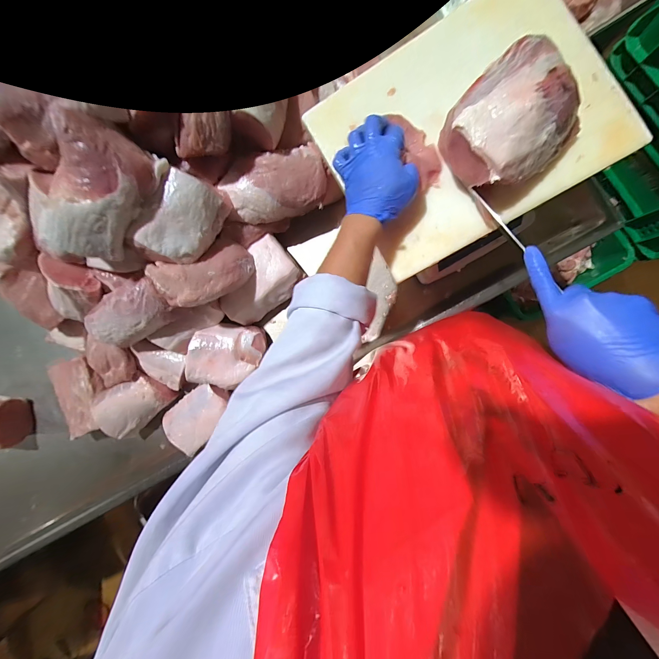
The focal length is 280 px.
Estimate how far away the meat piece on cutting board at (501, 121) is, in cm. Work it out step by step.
Edges: (564, 60), (459, 179)
Real size ≈ 19.8 cm
Apparent size = √((564 − 459)² + (179 − 60)²) = 159 px
Distance = focal length × real size ÷ apparent size = 280 × 19.8 ÷ 159 = 34.9 cm
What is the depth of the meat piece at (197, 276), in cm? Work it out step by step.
Edges: (157, 289), (252, 256)
Real size ≈ 19.3 cm
Apparent size = √((252 − 157)² + (289 − 256)²) = 101 px
Distance = focal length × real size ÷ apparent size = 280 × 19.3 ÷ 101 = 53.5 cm
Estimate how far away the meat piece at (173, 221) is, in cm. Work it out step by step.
Edges: (205, 181), (153, 260)
Real size ≈ 16.9 cm
Apparent size = √((205 − 153)² + (260 − 181)²) = 95 px
Distance = focal length × real size ÷ apparent size = 280 × 16.9 ÷ 95 = 49.8 cm
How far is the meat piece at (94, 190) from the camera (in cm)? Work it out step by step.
Edges: (83, 110), (83, 261)
Real size ≈ 22.7 cm
Apparent size = 261 − 110 = 151 px
Distance = focal length × real size ÷ apparent size = 280 × 22.7 ÷ 151 = 42.1 cm
